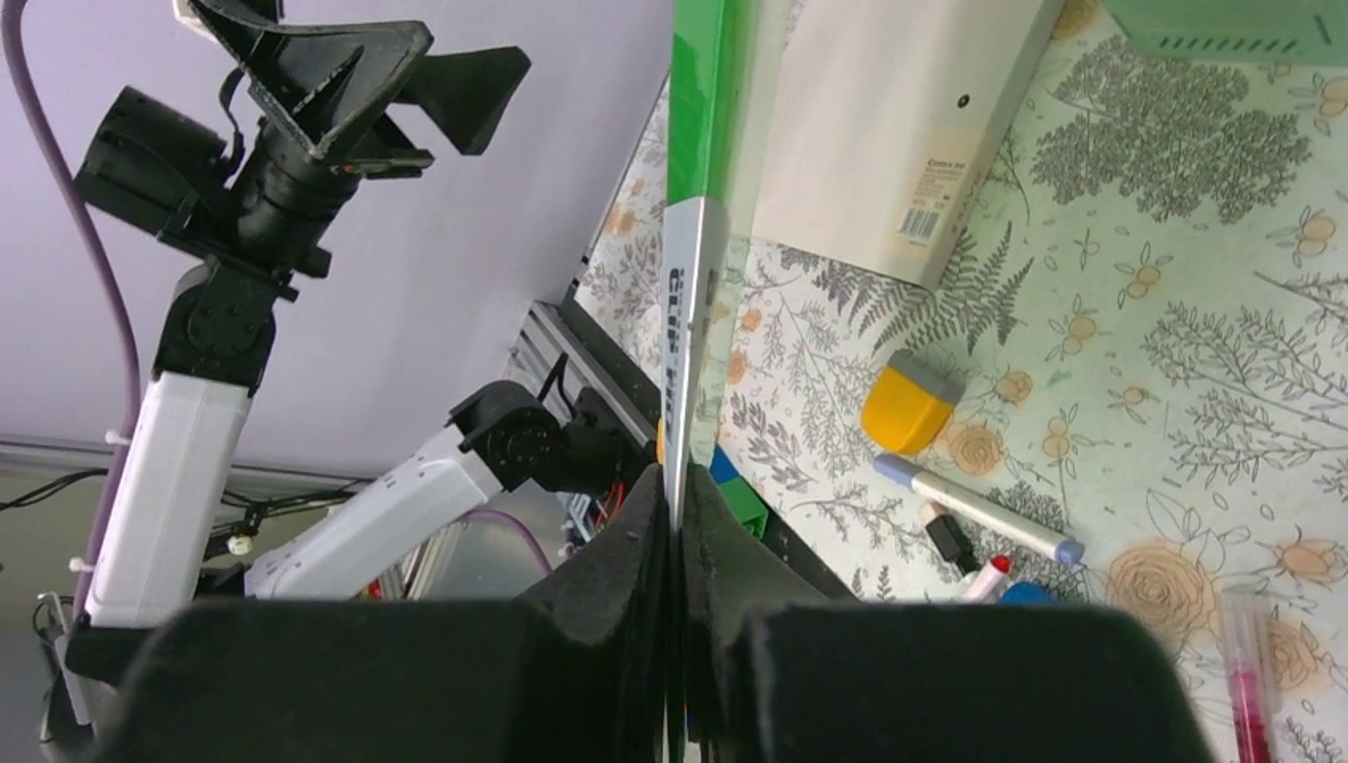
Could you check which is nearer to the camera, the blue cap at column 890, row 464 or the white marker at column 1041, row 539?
The white marker
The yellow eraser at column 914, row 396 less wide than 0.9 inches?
No
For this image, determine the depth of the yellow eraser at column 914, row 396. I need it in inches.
15.3 inches
